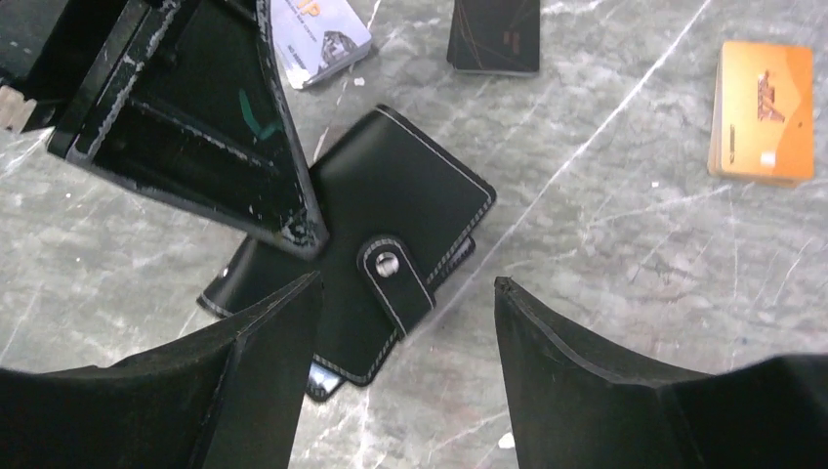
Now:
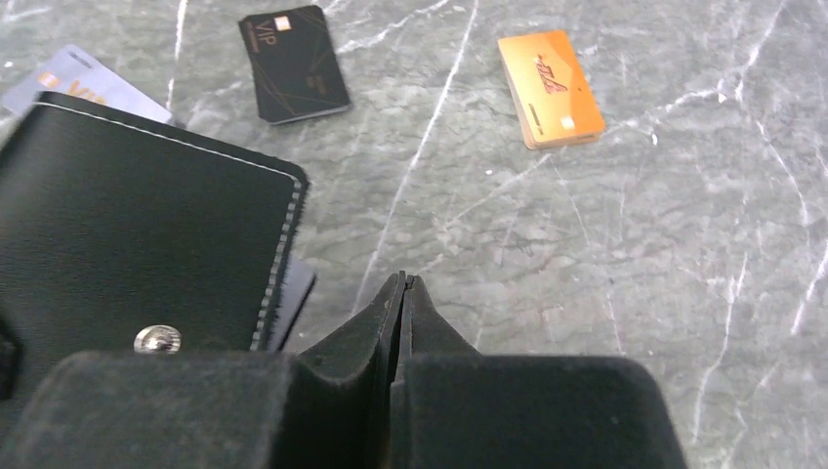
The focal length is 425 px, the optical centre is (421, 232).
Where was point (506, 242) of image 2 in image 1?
[645, 261]
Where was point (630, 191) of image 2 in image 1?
[809, 256]
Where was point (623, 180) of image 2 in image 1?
[807, 241]
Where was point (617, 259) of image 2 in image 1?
[761, 321]
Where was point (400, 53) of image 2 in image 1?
[607, 29]
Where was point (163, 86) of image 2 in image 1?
[369, 5]
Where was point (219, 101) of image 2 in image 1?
[414, 33]
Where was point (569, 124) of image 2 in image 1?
[769, 161]
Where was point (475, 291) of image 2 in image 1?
[595, 297]
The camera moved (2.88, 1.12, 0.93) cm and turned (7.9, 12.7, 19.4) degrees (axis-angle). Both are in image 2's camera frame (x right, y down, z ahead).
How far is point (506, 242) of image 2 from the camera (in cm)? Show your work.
Match in image 1: (645, 261)
Lens distortion: small
Corrected for the turn = (645, 261) rotated by (-7.9, -12.7, -19.4) degrees = (545, 259)
Shift in x = 545 - 506 = 39 px
Pixels from centre = 545 - 421 = 124 px
Depth = (focal length * move right - pixels from centre * move ahead) / shift = (425 * 2.88 - 124 * 0.93) / 39 = (1224 - 115.32) / 39 = 1108.68 / 39 = 28.4 cm
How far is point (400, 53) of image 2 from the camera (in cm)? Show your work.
Match in image 1: (607, 29)
Lens distortion: small
Corrected for the turn = (607, 29) rotated by (-7.9, -12.7, -19.4) degrees = (439, 75)
Shift in x = 439 - 400 = 39 px
Pixels from centre = 439 - 421 = 18 px
Depth = (focal length * move right - pixels from centre * move ahead) / shift = (425 * 2.88 - 18 * 0.93) / 39 = (1224 - 16.74) / 39 = 1207.26 / 39 = 31.0 cm
